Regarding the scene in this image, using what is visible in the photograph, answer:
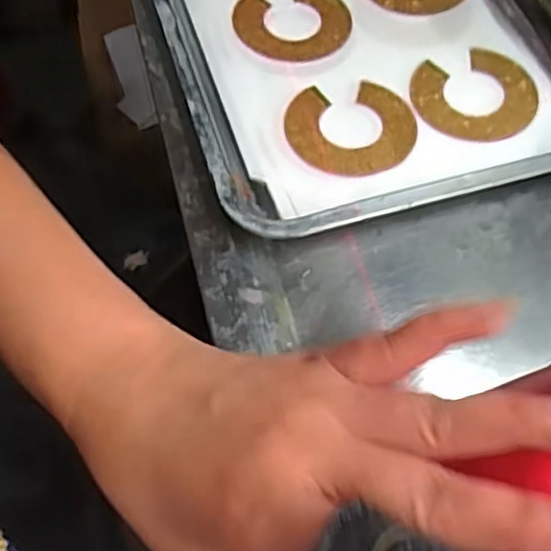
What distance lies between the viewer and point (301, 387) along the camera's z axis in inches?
8.72

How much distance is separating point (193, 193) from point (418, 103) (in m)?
0.163

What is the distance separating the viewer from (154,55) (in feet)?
1.573

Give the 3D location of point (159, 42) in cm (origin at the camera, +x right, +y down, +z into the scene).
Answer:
(-7.6, -15.7, 46.6)

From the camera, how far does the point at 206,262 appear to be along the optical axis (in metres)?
0.392

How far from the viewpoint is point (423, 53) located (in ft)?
1.555

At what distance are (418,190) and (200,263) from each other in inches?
5.26

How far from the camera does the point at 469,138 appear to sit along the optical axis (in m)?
0.437

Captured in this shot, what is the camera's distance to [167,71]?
1.520 feet

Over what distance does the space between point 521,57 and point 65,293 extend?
365 millimetres

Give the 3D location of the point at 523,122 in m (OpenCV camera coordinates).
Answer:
(0.165, -0.101, 0.440)

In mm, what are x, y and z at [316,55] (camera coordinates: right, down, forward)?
(30, -155, 480)

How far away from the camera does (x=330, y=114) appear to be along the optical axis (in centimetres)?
44.6

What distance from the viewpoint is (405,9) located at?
0.503 metres

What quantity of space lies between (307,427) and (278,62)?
0.332m

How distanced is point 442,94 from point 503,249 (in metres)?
0.125

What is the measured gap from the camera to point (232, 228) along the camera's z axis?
400 millimetres
